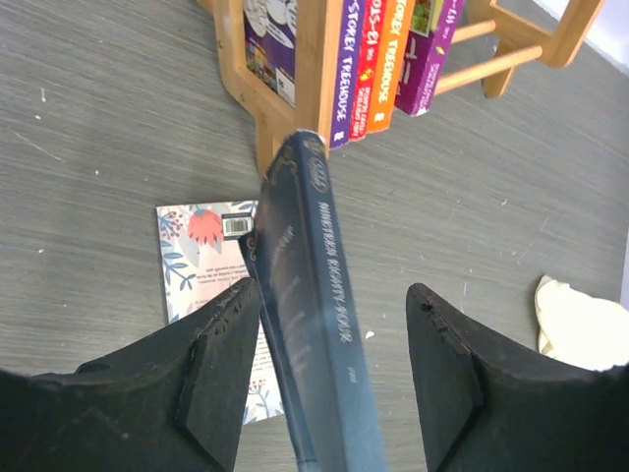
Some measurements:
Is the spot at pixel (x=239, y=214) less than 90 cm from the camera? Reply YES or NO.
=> YES
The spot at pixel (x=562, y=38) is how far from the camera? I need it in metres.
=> ~0.444 m
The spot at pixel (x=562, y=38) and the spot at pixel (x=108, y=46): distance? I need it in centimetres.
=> ~45.1 cm
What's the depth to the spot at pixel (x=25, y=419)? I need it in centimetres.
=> ~4.5 cm
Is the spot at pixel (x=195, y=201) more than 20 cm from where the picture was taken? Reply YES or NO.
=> YES
